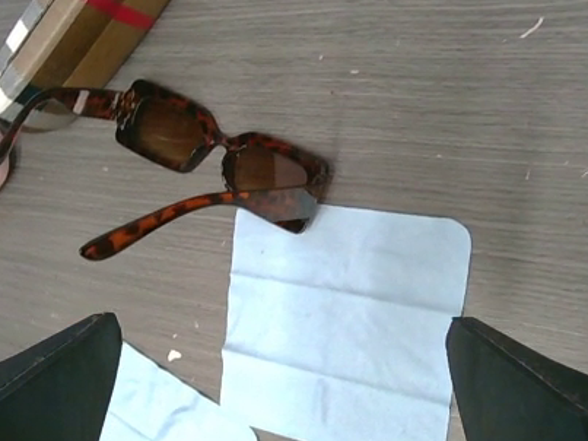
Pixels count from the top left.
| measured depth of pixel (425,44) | 11.6 inches |
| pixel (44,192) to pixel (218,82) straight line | 6.2 inches |
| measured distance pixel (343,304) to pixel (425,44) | 5.6 inches |
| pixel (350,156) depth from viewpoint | 12.3 inches |
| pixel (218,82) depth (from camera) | 13.6 inches |
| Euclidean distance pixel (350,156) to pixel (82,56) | 6.6 inches |
